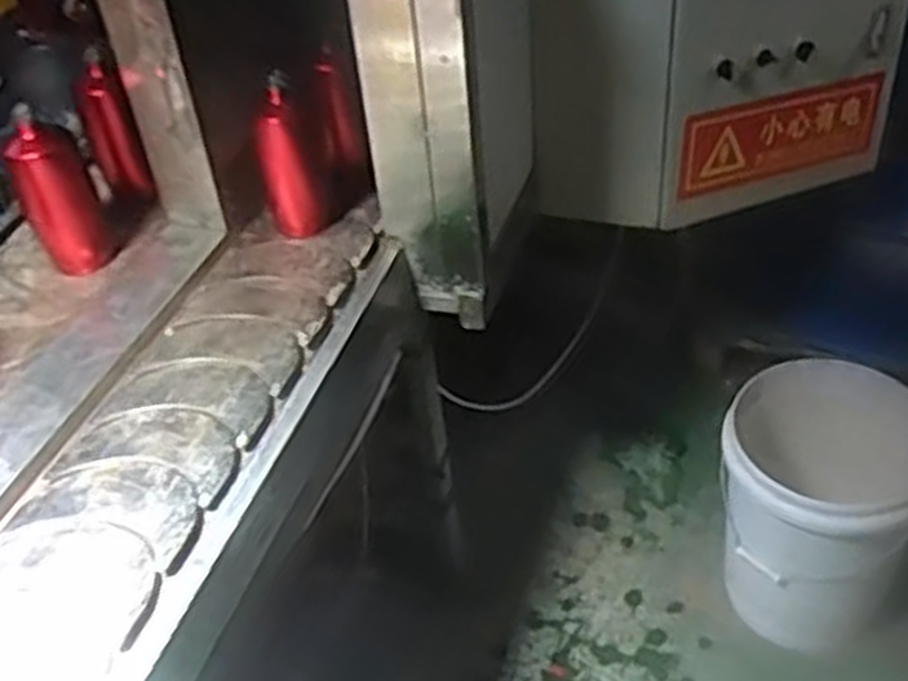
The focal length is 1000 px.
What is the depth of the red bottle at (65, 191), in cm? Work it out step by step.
Edges: (23, 104), (87, 276)
Physical size ≈ 21.5 cm
Size in pixels = √((87 - 23)² + (276 - 104)²) = 184 px
Depth = focal length × physical size / size in pixels = 1000 × 21.5 / 184 = 116.8 cm
